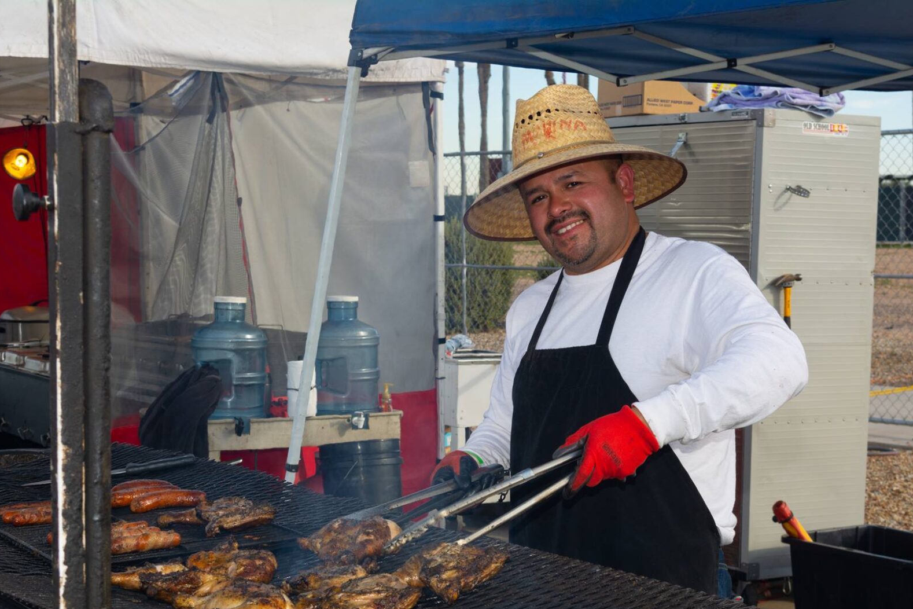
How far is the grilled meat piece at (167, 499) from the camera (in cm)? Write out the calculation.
Edges: (129, 503), (206, 495)
Physical size ≈ 24.0 cm
Apparent size = √((206 - 129)² + (503 - 495)²) = 77 px
Focal length ≈ 1060 px
Distance = focal length × physical size / apparent size = 1060 × 24.0 / 77 = 330.4 cm
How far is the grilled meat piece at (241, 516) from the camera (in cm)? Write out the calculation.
Edges: (204, 525), (274, 507)
Physical size ≈ 20.7 cm
Apparent size = √((274 - 204)² + (525 - 507)²) = 72 px
Distance = focal length × physical size / apparent size = 1060 × 20.7 / 72 = 304.8 cm
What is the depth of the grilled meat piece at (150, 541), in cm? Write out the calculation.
Edges: (110, 545), (180, 535)
Physical size ≈ 19.0 cm
Apparent size = √((180 - 110)² + (545 - 535)²) = 71 px
Distance = focal length × physical size / apparent size = 1060 × 19.0 / 71 = 283.7 cm
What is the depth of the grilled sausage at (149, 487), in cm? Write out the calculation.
Edges: (113, 496), (175, 485)
Physical size ≈ 20.0 cm
Apparent size = √((175 - 113)² + (496 - 485)²) = 63 px
Distance = focal length × physical size / apparent size = 1060 × 20.0 / 63 = 336.5 cm
